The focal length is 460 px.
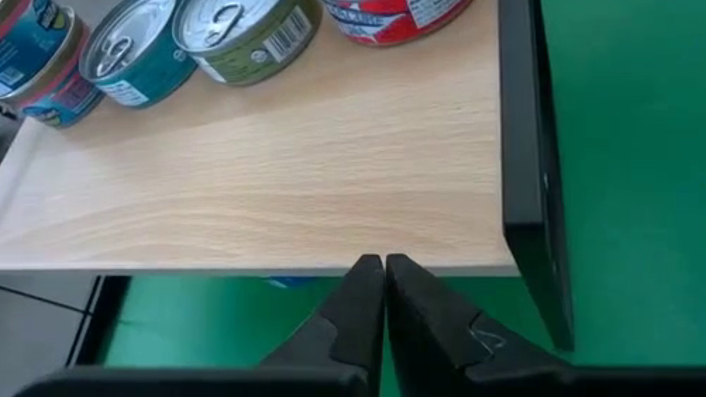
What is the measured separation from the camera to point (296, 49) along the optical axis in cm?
25.5

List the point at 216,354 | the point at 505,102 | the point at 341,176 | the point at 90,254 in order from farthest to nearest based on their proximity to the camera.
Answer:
the point at 216,354 → the point at 90,254 → the point at 341,176 → the point at 505,102

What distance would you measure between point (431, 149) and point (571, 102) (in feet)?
0.657

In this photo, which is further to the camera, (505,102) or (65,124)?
(65,124)

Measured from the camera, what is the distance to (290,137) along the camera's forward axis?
230 mm

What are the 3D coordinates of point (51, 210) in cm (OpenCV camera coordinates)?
(-20.0, 0.8, 29.5)

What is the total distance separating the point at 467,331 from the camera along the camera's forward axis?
2.67 inches

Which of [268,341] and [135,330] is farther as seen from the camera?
[135,330]

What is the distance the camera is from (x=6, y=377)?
5.656ft

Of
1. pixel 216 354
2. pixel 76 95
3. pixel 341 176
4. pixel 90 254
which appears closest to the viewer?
pixel 341 176

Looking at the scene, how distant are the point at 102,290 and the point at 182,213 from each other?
0.269 m

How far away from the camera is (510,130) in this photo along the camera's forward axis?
143 mm

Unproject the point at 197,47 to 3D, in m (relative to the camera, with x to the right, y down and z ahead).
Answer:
(-0.086, -0.084, 0.249)

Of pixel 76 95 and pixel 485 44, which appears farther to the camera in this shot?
pixel 76 95

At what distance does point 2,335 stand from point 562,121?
2.306m

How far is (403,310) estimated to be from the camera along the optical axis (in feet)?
0.273

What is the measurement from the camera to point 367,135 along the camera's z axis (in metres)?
0.209

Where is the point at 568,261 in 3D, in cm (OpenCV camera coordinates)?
(13.5, 3.9, 28.9)

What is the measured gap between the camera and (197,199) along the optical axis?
9.41 inches

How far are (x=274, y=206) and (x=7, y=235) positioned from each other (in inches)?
8.70

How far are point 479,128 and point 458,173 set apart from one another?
22 mm

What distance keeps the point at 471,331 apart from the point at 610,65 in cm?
34.0

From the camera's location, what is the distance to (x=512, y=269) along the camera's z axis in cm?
15.8
